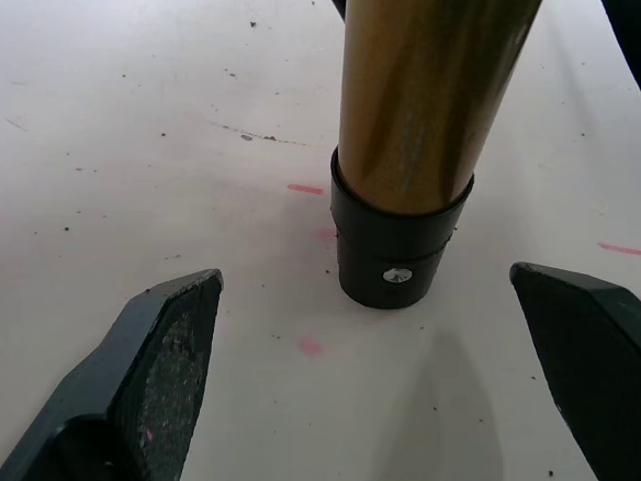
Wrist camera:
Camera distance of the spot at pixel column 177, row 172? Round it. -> 0.14 metres.
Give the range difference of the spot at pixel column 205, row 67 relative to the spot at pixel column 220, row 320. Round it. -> 0.06 metres.
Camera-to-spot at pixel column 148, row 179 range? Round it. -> 0.13 metres.
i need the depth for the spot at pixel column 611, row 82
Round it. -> 0.18 metres.
